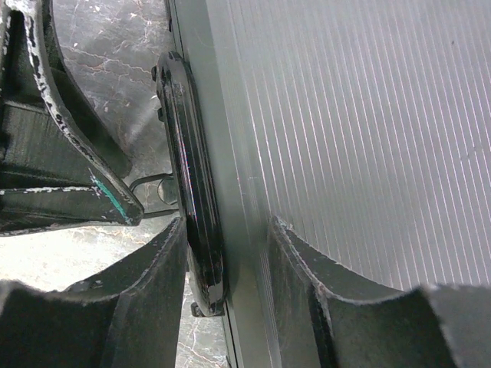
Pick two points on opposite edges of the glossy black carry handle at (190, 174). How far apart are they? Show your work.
True span: about 12.9 cm
Endpoints: (168, 53), (216, 315)
Span in pixels = sqrt((216 - 168)^2 + (315 - 53)^2) = 266 px
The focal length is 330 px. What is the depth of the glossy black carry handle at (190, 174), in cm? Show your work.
Distance from the camera = focal length * true span / span in pixels = 330 * 12.9 / 266 = 16.0 cm
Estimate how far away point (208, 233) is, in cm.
15.0
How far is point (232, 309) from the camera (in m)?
0.15
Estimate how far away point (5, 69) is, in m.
0.12
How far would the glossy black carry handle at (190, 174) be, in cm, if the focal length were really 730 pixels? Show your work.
Distance from the camera = focal length * true span / span in pixels = 730 * 12.9 / 266 = 35.4 cm
